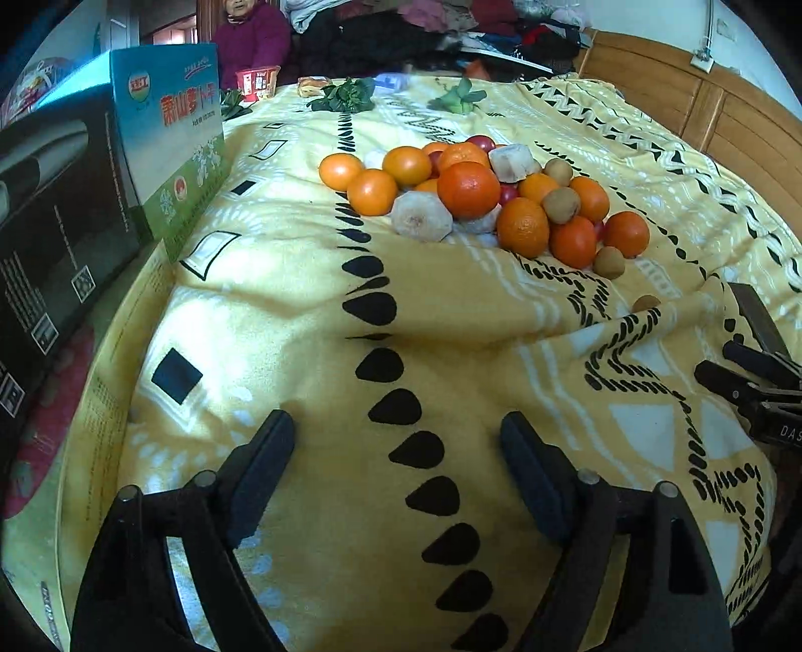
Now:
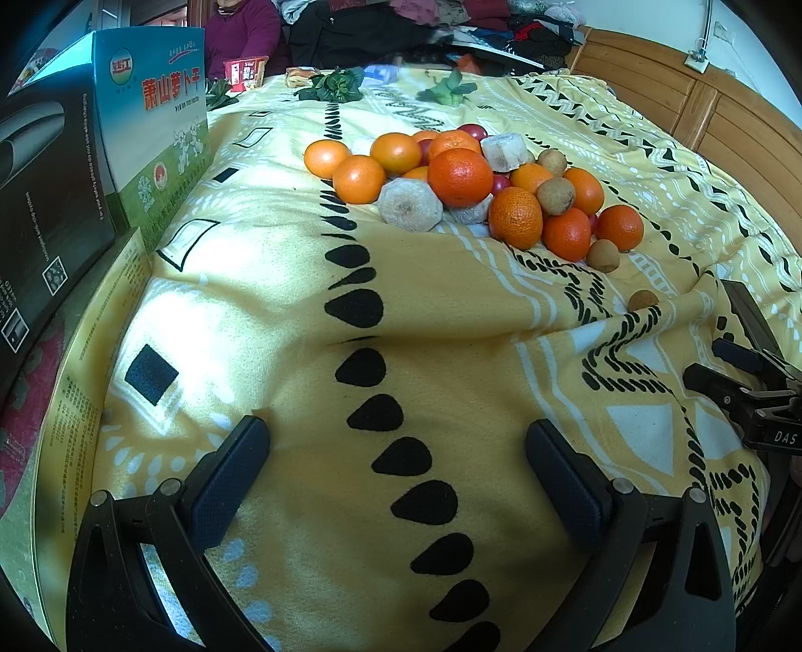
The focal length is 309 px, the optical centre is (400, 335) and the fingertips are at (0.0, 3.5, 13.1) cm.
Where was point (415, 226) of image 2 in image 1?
[426, 237]
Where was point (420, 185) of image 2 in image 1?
[431, 197]
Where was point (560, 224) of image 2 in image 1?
[565, 232]
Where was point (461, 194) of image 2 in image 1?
[469, 206]
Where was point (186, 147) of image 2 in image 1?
[204, 160]
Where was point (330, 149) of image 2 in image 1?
[343, 162]
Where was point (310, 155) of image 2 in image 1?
[324, 168]
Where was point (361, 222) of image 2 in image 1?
[375, 234]
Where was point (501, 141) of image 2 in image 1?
[508, 152]
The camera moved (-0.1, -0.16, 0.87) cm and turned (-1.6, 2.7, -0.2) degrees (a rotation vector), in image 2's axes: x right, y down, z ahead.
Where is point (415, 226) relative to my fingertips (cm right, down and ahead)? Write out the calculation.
In image 1: (426, 237)
Lens distortion: small
Corrected for the turn = (426, 237) rotated by (1.6, -2.7, 0.2) degrees = (412, 228)
Disparity in x = 412 - 415 = -3 px, too small to triangulate
Depth ~ 17.9 cm
Right of the camera ~ 0.9 cm
Down from the camera ~ -6.6 cm
Offset = (right, down, depth) - fingertips = (0.9, -6.6, 17.9) - (0.0, 3.5, 13.1) = (0.9, -10.1, 4.8) cm
Would the fingertips close on that exact spot? no
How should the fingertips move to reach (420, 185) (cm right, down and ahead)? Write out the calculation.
In image 1: (431, 197)
Lens distortion: small
Corrected for the turn = (431, 197) rotated by (1.6, -2.7, 0.2) degrees = (417, 187)
Disparity in x = 417 - 420 = -3 px, too small to triangulate
Depth ~ 17.0 cm
Right of the camera ~ 1.2 cm
Down from the camera ~ -9.0 cm
Offset = (right, down, depth) - fingertips = (1.2, -9.0, 17.0) - (0.0, 3.5, 13.1) = (1.2, -12.5, 3.9) cm
Would the fingertips close on that exact spot? no
